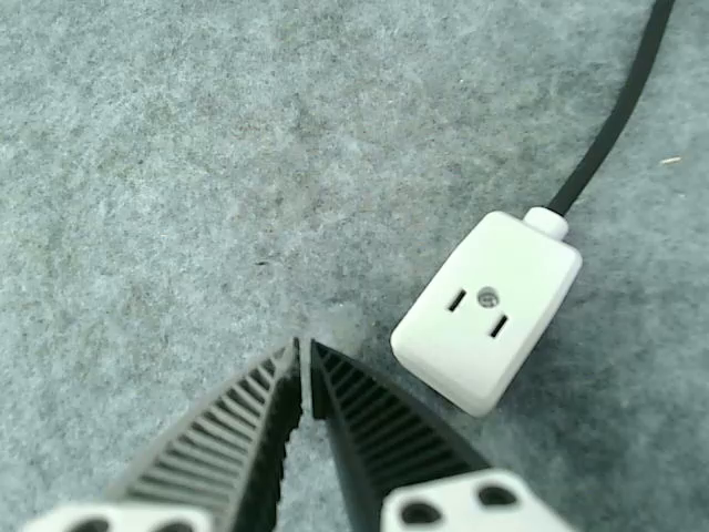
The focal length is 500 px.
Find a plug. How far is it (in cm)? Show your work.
Pixel: (473, 326)
Edges: (431, 386), (553, 213)
Span in the image = sqrt((553 - 431)^2 + (386 - 213)^2) = 212 px
Physical span ≈ 5.6 cm
Depth = focal length * physical span / span in the image = 500 * 5.6 / 212 = 13.2 cm
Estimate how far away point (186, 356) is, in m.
0.165
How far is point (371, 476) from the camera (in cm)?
8.2
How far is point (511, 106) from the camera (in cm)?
16.0
